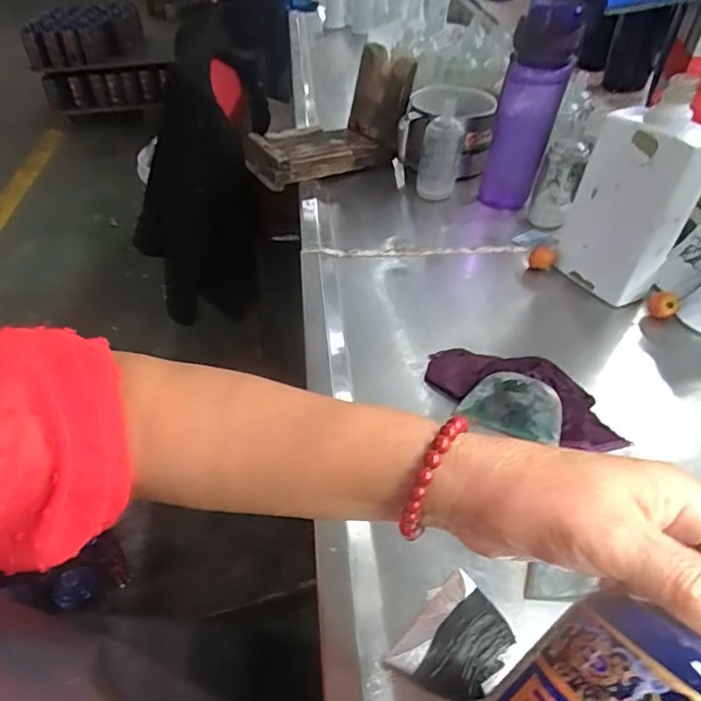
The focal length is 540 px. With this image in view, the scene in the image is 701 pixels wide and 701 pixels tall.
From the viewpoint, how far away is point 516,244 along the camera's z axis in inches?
30.87

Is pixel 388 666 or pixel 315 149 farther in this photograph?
pixel 315 149

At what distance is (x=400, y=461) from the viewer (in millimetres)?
240

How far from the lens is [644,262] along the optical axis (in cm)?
64.7

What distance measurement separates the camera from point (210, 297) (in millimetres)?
1466

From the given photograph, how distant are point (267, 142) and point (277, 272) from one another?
562mm

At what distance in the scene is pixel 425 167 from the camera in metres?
0.840

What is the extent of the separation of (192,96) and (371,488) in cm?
114.1

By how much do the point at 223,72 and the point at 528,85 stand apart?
0.828m

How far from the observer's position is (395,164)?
0.933 m

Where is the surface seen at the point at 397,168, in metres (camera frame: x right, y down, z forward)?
(0.066, -0.280, 0.936)

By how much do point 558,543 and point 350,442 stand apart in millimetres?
93

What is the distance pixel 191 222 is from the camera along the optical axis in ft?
4.405

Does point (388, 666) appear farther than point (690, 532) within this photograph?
Yes

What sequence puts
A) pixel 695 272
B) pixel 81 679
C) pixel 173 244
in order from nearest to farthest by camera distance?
pixel 81 679 → pixel 695 272 → pixel 173 244

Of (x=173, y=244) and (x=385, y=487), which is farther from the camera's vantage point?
(x=173, y=244)

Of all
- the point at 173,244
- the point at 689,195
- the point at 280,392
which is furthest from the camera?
the point at 173,244

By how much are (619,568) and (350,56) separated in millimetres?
1519

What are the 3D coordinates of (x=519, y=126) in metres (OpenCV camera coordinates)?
(0.211, -0.282, 0.796)

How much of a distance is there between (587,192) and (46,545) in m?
0.654

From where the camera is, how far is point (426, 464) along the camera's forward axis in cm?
23.4

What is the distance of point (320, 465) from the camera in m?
0.256

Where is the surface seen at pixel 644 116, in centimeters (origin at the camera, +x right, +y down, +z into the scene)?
(27.9, -21.9, 61.4)
